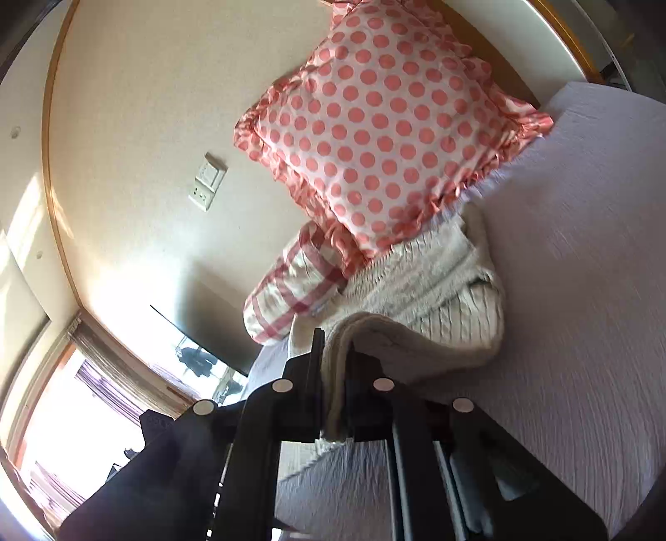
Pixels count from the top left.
- point x=521, y=274 to point x=291, y=381 depth separation (cm): 10.8
- range to point x=466, y=180 (cm): 38.4
- point x=487, y=186 camera distance (cm): 33.6
- point x=141, y=349 vs point x=332, y=217 farther: point x=141, y=349
- point x=271, y=145 z distance from camera (cm): 47.2
- distance from point x=466, y=180 to point x=291, y=381 (cm): 43.6
